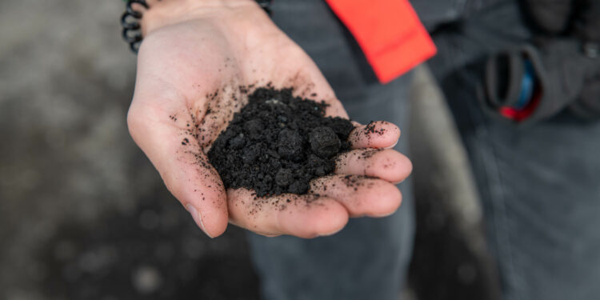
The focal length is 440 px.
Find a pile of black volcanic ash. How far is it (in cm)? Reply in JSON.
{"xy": [278, 143], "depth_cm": 21.8}
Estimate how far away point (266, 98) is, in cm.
23.9
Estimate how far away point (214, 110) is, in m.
0.224
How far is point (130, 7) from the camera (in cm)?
24.9
